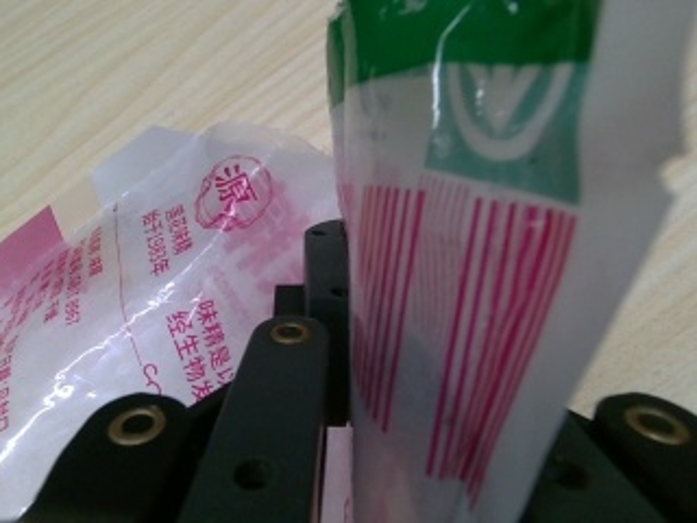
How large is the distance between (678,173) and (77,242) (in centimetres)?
17.5

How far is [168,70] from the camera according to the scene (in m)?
0.176

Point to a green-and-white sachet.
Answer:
(495, 219)

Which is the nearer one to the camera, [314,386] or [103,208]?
[314,386]

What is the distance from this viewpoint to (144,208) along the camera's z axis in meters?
0.143

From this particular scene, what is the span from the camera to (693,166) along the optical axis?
13.0cm

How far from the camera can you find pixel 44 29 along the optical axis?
0.201 meters

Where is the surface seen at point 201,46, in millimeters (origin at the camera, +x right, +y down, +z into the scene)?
(-57, -83, 179)

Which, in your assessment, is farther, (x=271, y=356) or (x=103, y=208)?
(x=103, y=208)

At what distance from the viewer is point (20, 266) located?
14.7 centimetres

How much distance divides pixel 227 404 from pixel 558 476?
3.9 centimetres

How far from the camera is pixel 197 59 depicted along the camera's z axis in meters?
0.176

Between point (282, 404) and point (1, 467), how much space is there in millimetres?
83

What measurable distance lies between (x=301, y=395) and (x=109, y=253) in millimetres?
98

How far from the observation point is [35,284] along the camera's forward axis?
0.458 feet

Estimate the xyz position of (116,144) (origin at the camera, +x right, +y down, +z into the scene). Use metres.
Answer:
(-0.084, -0.042, 0.165)

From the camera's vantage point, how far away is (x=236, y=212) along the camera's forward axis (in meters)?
0.124
